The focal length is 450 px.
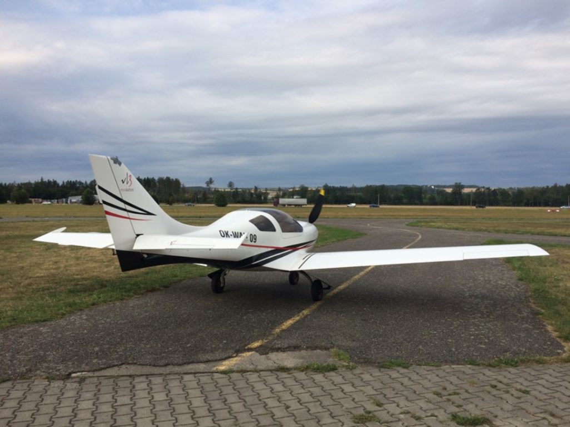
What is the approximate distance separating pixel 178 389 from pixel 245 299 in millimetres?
4756

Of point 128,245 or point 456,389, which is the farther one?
point 128,245

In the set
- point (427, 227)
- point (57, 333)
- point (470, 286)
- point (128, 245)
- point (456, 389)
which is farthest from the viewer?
point (427, 227)

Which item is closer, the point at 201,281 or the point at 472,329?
the point at 472,329

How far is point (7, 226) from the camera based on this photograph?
1329 inches

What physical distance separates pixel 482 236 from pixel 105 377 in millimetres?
25646

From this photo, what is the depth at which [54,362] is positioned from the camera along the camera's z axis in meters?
5.55

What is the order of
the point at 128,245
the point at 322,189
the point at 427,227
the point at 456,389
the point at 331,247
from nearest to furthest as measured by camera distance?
the point at 456,389
the point at 128,245
the point at 322,189
the point at 331,247
the point at 427,227

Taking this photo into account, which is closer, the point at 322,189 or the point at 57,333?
the point at 57,333

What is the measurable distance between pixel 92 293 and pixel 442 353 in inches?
298

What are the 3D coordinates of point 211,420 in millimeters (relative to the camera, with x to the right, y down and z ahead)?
(-660, 1861, 4042)

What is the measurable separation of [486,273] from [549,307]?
14.9ft

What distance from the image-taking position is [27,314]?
7.97 metres

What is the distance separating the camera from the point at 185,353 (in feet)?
19.3

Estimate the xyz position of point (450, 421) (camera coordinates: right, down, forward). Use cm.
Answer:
(147, 186, 401)

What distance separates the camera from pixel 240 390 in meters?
4.73

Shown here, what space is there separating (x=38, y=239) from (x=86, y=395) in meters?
8.13

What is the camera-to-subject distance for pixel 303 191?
204 feet

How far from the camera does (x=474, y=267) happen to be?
47.0ft

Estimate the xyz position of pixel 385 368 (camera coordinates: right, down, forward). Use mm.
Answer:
(1204, 1857, 5379)

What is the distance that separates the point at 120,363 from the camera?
18.1 feet

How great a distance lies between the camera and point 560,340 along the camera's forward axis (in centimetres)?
654

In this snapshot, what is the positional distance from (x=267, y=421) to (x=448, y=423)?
1608 mm
